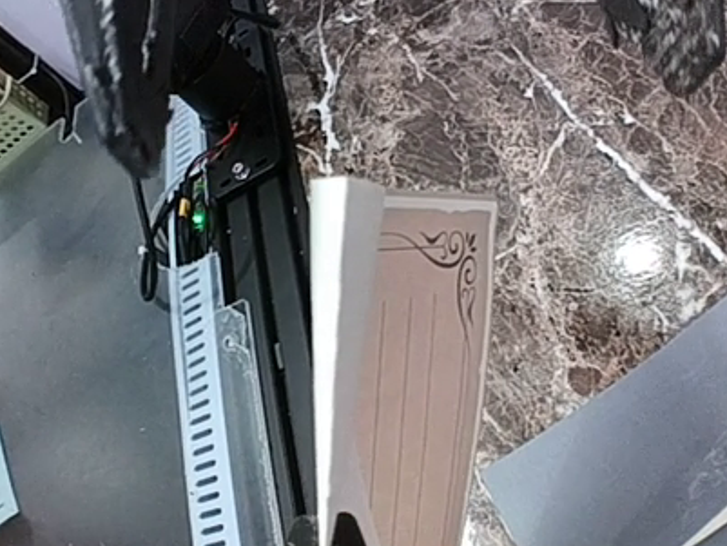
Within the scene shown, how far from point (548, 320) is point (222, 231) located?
0.852 ft

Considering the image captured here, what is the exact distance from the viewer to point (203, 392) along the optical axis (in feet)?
1.344

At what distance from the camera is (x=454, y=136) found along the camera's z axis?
40.3cm

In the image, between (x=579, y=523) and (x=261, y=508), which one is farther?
(x=261, y=508)

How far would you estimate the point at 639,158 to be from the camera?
1.089ft

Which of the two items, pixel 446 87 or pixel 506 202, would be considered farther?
pixel 446 87

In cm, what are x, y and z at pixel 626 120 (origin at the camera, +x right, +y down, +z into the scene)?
(16.0, -8.9, 34.5)

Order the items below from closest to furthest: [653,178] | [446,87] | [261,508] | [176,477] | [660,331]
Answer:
[660,331] < [653,178] < [261,508] < [176,477] < [446,87]

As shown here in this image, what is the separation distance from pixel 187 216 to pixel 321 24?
21.0 centimetres

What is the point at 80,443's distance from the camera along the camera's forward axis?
44.8 cm

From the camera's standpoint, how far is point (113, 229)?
1.778 ft

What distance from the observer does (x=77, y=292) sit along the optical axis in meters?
0.531

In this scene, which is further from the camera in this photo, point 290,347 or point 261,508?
point 290,347

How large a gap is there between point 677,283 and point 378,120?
0.241 meters

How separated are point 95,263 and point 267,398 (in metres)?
0.253

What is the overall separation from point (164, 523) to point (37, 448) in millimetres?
174

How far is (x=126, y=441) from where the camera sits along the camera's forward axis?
1.399 ft

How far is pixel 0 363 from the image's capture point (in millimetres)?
549

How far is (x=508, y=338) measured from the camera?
0.329 meters

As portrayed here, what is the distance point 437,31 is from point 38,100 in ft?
1.685

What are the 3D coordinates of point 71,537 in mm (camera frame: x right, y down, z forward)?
(-219, 208, 413)

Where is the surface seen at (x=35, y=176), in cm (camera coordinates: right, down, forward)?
(-39.7, -11.2, 67.4)

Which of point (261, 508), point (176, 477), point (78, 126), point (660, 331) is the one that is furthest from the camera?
point (78, 126)
